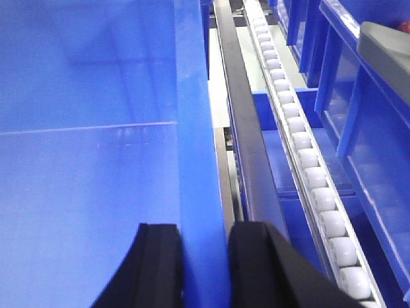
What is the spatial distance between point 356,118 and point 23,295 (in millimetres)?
384

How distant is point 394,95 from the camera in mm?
309

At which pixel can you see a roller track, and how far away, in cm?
[310, 168], 46.6 cm

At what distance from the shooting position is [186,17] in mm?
232

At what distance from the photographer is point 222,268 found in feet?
0.36

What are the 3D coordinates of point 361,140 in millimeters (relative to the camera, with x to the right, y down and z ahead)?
(185, -17, 424)

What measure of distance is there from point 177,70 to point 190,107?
0.06 meters

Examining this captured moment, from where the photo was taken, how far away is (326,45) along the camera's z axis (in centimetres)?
47.6

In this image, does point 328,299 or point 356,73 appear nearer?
point 328,299

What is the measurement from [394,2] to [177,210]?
402 millimetres

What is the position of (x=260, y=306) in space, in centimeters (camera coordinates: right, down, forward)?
(1.2, 3.3, 7.8)

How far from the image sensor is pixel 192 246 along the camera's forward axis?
10.7cm

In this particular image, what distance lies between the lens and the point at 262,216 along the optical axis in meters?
0.35

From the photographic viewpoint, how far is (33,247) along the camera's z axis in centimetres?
27.2

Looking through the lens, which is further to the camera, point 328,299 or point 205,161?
point 205,161

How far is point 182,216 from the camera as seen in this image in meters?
0.12

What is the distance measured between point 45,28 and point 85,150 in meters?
0.11

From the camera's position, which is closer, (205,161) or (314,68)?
(205,161)
